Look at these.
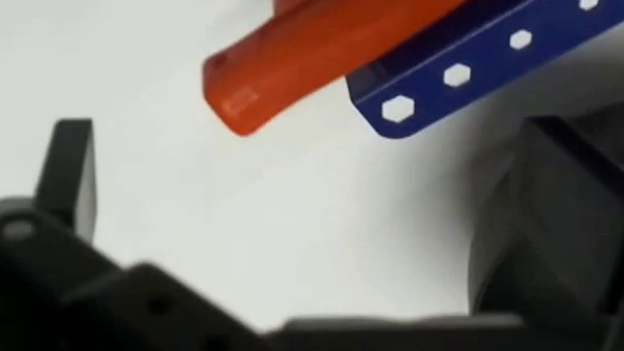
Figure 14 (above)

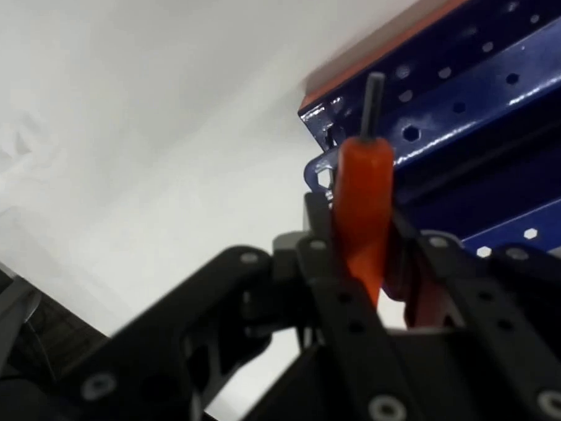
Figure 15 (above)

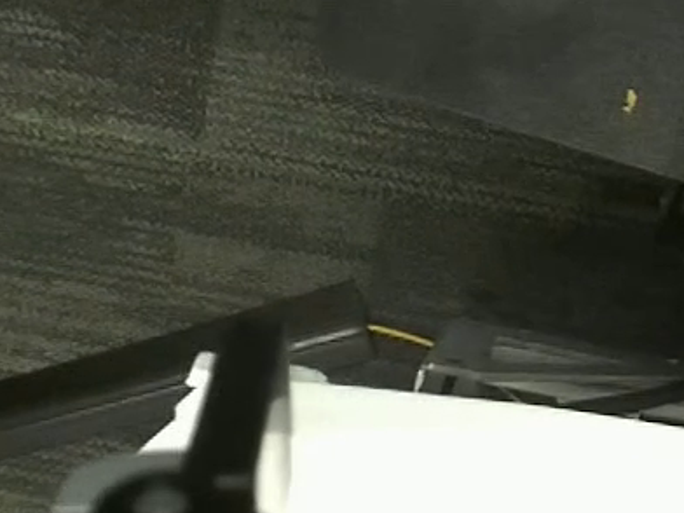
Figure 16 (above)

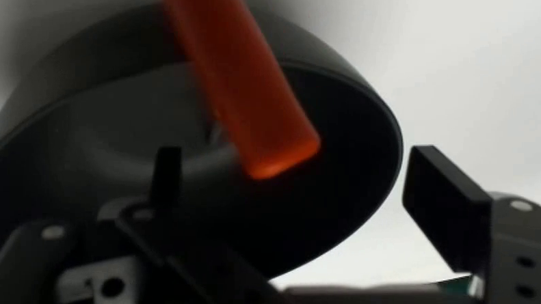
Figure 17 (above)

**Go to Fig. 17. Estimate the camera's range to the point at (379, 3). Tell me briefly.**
Roughly 8.9 in.

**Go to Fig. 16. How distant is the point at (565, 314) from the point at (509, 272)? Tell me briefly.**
Somewhere around 3.1 in.

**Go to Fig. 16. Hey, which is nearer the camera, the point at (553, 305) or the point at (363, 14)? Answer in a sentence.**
That would be the point at (363, 14).

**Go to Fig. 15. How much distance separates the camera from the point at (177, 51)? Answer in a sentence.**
It's about 10.5 in away.

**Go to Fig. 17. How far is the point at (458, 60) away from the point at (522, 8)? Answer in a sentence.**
That's roughly 1.4 in.

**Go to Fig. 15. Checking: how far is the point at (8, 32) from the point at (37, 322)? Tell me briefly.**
Straight line: 71.5 in.

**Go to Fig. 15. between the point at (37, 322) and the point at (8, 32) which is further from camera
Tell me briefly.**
The point at (37, 322), by depth.

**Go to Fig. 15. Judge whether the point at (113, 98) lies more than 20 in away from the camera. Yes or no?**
no

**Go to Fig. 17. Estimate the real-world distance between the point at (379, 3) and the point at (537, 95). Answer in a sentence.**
I'd say 5.5 in.

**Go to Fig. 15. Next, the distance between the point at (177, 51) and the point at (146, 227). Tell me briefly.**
About 5.1 in apart.

